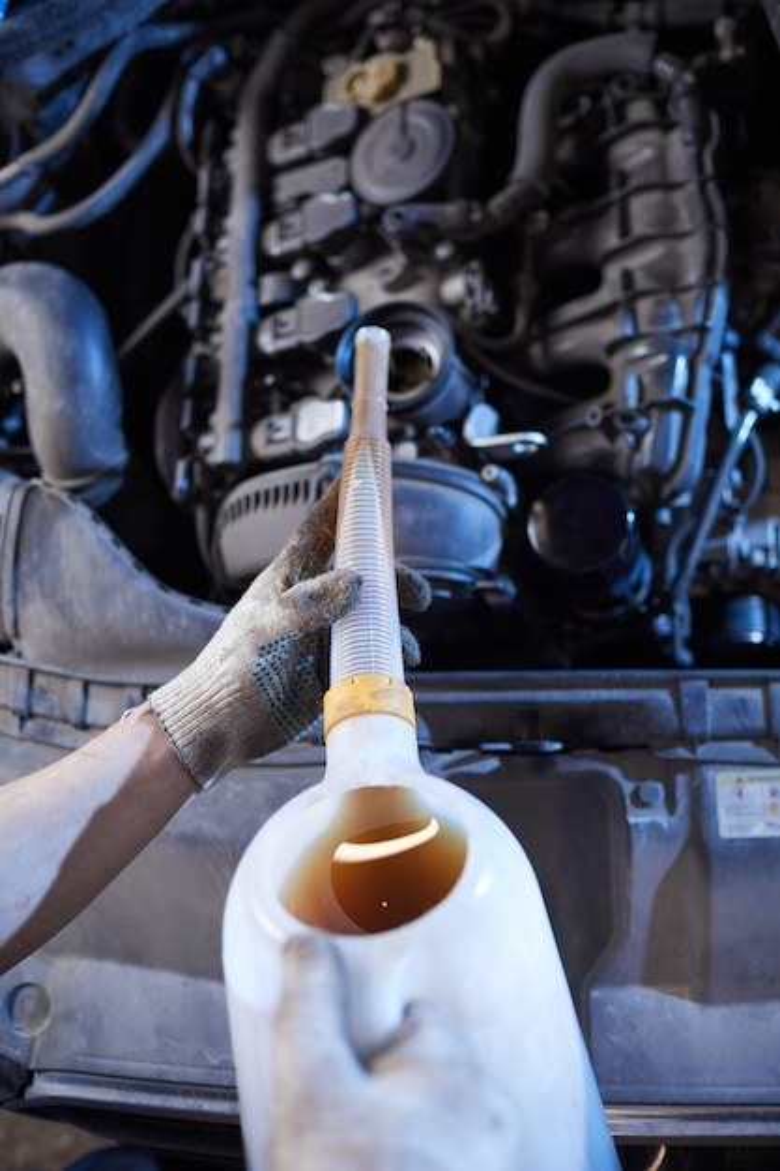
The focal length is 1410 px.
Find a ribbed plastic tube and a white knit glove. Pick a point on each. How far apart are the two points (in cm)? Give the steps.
Ribbed plastic tube: pixel (369, 524), depth ≈ 73.2 cm
White knit glove: pixel (262, 657), depth ≈ 75.2 cm
Difference in the image plane ≈ 9.0 cm
Depth difference = 75.2 − 73.2 = 2.0 cm
Straight-line distance = √(difference in the image plane² + depth difference²) = √(9.0² + 2.0²) = 9.2 cm
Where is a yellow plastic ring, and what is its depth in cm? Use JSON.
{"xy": [367, 700], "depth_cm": 65.3}
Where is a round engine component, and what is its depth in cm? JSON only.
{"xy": [419, 520], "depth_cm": 95.4}
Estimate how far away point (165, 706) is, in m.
0.757
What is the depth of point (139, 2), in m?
1.248
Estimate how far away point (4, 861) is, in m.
0.710
